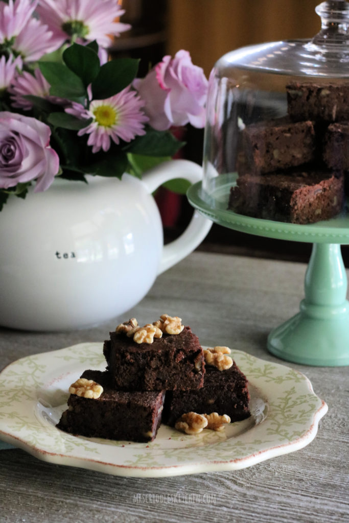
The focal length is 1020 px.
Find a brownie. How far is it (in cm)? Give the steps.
Location: (289, 196)
Opposite edges: (230, 197), (343, 195)
Size in the image = √((343 - 230)² + (197 - 195)²) = 113 px
True size ≈ 8.1 cm
Depth = focal length × true size / size in the image = 1020 × 8.1 / 113 = 73.1 cm
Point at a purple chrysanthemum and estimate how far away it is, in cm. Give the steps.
Location: (111, 120)
Opposite edges: (79, 131), (142, 111)
Size in the image = √((142 - 79)² + (131 - 111)²) = 66 px
True size ≈ 4.9 cm
Depth = focal length × true size / size in the image = 1020 × 4.9 / 66 = 75.7 cm
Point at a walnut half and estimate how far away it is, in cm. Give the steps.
Location: (86, 388)
Opposite edges: (70, 386), (102, 391)
Size in the image = √((102 - 70)² + (391 - 386)²) = 32 px
True size ≈ 2.0 cm
Depth = focal length × true size / size in the image = 1020 × 2.0 / 32 = 63.8 cm
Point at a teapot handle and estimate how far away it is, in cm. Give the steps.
Location: (196, 220)
Opposite edges: (173, 160), (183, 257)
Size in the image = √((183 - 173)² + (257 - 160)²) = 98 px
True size ≈ 8.0 cm
Depth = focal length × true size / size in the image = 1020 × 8.0 / 98 = 83.3 cm
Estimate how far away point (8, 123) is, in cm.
71.5
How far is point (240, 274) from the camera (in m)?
0.94
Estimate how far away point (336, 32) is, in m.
0.78
